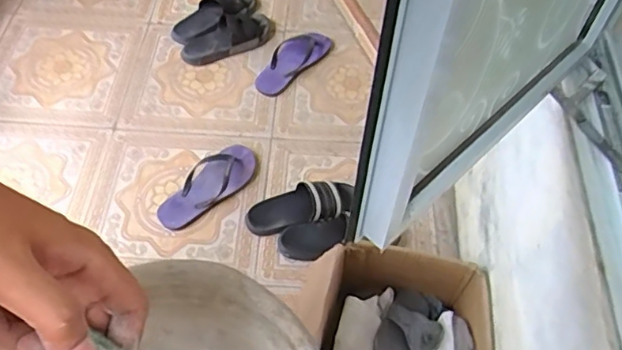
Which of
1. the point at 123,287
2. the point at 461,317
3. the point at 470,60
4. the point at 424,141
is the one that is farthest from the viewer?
the point at 461,317

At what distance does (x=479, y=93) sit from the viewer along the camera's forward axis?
527 mm

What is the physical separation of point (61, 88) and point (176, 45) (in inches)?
13.62

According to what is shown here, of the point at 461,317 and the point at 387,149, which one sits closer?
the point at 387,149

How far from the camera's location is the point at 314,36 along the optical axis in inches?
66.66

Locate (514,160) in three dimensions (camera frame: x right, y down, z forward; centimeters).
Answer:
(36.6, -2.6, 102.7)

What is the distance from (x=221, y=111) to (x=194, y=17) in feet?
1.28

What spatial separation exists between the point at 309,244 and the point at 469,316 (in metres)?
0.39

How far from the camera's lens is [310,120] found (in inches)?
60.66

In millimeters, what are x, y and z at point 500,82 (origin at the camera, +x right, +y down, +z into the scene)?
(188, -92, 566)

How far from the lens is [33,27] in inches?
69.46

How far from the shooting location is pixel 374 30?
170.2 cm

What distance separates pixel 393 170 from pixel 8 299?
14.68 inches

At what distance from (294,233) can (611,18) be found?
2.573 feet

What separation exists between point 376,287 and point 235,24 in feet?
3.06

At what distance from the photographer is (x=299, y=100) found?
61.34 inches

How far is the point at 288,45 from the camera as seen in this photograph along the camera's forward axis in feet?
5.46

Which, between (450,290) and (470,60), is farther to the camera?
(450,290)

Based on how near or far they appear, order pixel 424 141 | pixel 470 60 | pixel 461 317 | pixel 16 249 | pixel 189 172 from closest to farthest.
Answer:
pixel 16 249
pixel 470 60
pixel 424 141
pixel 461 317
pixel 189 172

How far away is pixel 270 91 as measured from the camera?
1.61 meters

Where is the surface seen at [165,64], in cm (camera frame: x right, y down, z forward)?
(-42.3, -32.2, 166.2)

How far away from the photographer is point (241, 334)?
556 millimetres

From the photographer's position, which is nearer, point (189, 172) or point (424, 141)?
point (424, 141)
